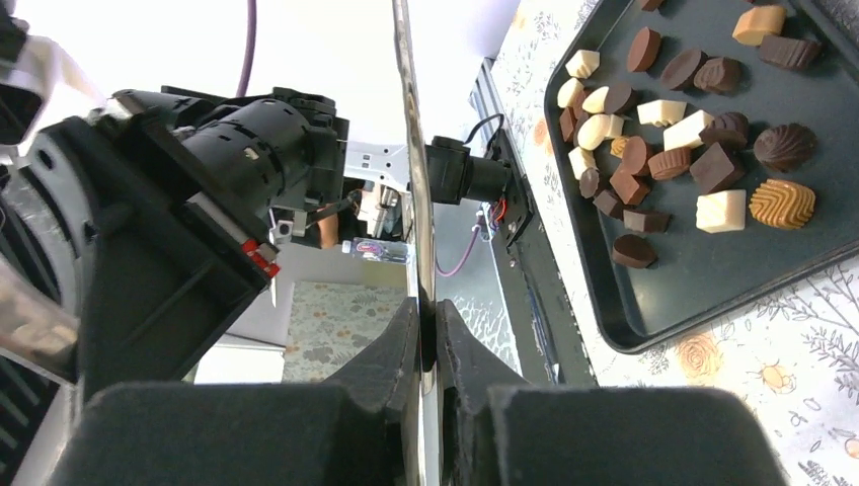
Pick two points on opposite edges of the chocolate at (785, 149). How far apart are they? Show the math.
True size ~ 2.7 cm
Edge pixels: (778, 126), (792, 168)
Size in pixels = sqrt((792 - 778)**2 + (168 - 126)**2) = 44 px
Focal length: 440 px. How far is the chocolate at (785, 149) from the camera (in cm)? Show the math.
Distance = focal length * true size / size in pixels = 440 * 2.7 / 44 = 27.0 cm
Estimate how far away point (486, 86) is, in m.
0.798
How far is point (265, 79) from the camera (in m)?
0.819
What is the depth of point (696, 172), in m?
0.314
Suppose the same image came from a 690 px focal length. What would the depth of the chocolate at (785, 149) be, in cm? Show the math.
Distance = focal length * true size / size in pixels = 690 * 2.7 / 44 = 42.3 cm
